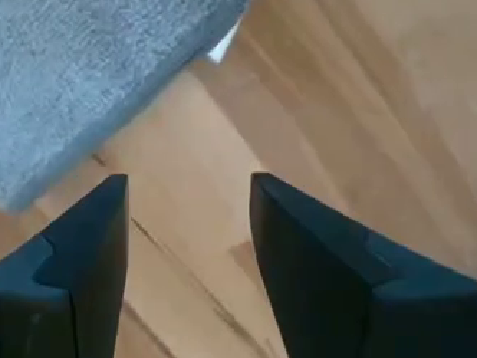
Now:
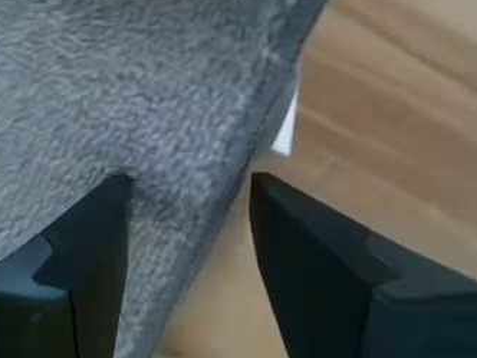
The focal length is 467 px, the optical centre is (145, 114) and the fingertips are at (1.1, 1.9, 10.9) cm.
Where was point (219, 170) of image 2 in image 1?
[165, 57]
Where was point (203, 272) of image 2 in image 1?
[132, 123]
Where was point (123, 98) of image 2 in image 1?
out of view
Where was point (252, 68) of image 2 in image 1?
out of view
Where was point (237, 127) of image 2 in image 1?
[189, 34]
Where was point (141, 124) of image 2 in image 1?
[129, 5]
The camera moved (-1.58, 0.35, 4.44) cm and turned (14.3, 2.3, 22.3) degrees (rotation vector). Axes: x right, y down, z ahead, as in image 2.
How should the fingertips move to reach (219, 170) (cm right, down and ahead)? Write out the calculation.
Same point in image 1: (165, 57)
Lens distortion: small
Without the rotation = (165, 57) rotated by (-14.3, -2.3, -22.3) degrees = (146, 172)
Parallax in x = 146 - 219 = -73 px
Pixels from centre = 146 - 145 = 1 px
Depth = (focal length * move right - pixels from centre * move ahead) / parallax = (467 * (-1.58) - 1 * 4.44) / (-73) = (-737.86 - 4.44) / (-73) = -742.3 / (-73) = 10.2 cm
Right of the camera = (x - centre x) * depth / focal length = (219 - 145) * 10.2 / 467 = 1.6 cm
Down from the camera = (y - centre y) * depth / focal length = (170 - 114) * 10.2 / 467 = 1.2 cm
Offset = (right, down, depth) - fingertips = (1.6, 1.2, 10.2) - (1.1, 1.9, 10.9) = (0.5, -0.7, -0.7) cm
Would the fingertips close on that exact spot? yes
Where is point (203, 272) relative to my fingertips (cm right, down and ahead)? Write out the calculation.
Same point in image 1: (132, 123)
Lens distortion: small
Without the rotation = (132, 123) rotated by (-14.3, -2.3, -22.3) degrees = (140, 248)
Parallax in x = 140 - 203 = -63 px
Pixels from centre = 140 - 145 = -5 px
Depth = (focal length * move right - pixels from centre * move ahead) / parallax = (467 * (-1.58) - (-5) * 4.44) / (-63) = (-737.86 - (-22.2)) / (-63) = -715.66 / (-63) = 11.4 cm
Right of the camera = (x - centre x) * depth / focal length = (203 - 145) * 11.4 / 467 = 1.4 cm
Down from the camera = (y - centre y) * depth / focal length = (272 - 114) * 11.4 / 467 = 3.9 cm
Offset = (right, down, depth) - fingertips = (1.4, 3.9, 11.4) - (1.1, 1.9, 10.9) = (0.3, 2.0, 0.5) cm
Would the fingertips close on that exact spot? no
